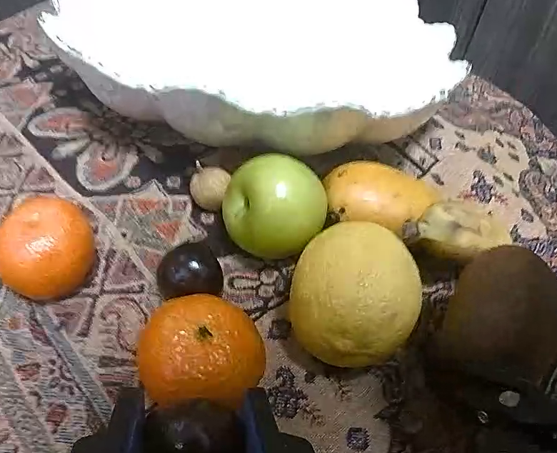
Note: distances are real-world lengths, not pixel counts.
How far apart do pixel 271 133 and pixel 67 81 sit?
0.173 meters

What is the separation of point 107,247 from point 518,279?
179mm

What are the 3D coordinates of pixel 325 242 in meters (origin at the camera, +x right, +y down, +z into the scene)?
(0.018, 0.006, 0.170)

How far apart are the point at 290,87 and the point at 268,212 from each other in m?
0.151

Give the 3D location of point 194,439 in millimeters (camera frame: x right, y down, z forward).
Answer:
(-19, 52, 98)

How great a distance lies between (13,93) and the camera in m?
0.265

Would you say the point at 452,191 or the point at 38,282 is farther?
the point at 452,191

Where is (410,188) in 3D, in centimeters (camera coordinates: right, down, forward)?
(6.8, -2.0, 21.8)

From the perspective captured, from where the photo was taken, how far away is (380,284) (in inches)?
6.10

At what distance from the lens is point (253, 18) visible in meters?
0.360

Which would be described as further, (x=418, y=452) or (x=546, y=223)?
(x=546, y=223)

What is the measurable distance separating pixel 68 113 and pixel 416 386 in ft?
0.842

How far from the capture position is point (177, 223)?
0.217 meters

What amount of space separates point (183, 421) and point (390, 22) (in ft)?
1.128

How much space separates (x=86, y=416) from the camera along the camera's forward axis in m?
0.146

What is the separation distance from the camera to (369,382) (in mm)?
182

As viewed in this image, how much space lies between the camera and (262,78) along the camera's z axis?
1.010 ft

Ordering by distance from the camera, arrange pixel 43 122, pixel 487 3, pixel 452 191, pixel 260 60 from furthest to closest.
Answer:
pixel 487 3, pixel 260 60, pixel 452 191, pixel 43 122

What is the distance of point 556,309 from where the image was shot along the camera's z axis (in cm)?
14.7

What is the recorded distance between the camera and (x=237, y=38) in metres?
0.338

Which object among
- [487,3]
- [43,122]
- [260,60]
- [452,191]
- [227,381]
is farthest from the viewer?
[487,3]

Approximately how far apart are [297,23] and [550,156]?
0.815 feet

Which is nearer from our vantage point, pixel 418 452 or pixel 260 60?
pixel 418 452
